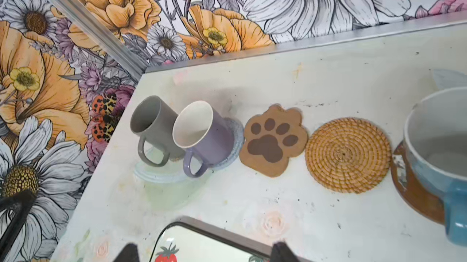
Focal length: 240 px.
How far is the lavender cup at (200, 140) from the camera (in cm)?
42.7
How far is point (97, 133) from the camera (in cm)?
77.7
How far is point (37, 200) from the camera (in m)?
0.651
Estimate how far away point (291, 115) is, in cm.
42.7
